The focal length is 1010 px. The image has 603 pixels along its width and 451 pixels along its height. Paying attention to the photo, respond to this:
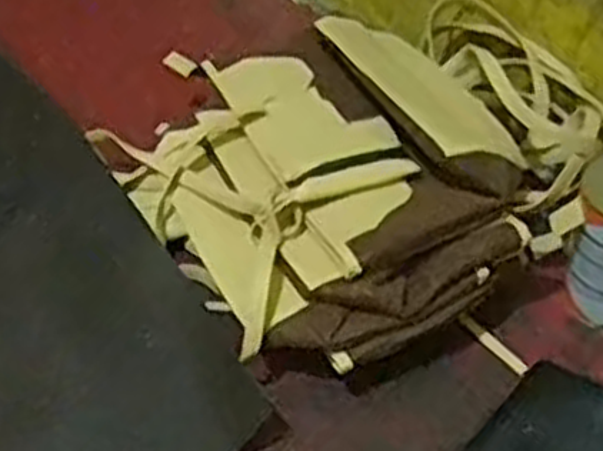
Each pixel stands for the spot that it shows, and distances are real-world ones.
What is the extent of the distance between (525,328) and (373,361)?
163mm

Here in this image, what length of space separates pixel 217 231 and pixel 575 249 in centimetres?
34.2

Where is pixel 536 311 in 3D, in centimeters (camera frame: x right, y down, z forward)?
(22.9, 8.4, 97.0)

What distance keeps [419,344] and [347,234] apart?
0.121 metres

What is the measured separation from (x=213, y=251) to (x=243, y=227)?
0.125 feet

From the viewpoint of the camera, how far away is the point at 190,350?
94.5 centimetres

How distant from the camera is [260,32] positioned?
53.64 inches

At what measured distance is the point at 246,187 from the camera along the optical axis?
1016 millimetres

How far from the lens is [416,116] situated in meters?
1.009

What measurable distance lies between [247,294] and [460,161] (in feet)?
0.773

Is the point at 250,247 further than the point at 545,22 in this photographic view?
No

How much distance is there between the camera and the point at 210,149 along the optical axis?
1.084 m

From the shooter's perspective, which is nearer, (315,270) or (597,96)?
(315,270)

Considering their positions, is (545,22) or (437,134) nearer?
(437,134)

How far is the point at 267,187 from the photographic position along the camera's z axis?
1.006 metres

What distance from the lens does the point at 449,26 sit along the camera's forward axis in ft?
3.859

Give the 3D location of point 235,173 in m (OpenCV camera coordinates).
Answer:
(-0.067, -0.051, 1.043)

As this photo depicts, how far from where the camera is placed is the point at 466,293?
3.029 ft

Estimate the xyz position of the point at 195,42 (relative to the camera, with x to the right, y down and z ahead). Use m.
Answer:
(-0.138, -0.238, 1.372)

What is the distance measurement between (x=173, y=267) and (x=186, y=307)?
0.214 feet

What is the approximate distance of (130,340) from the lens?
0.956 metres
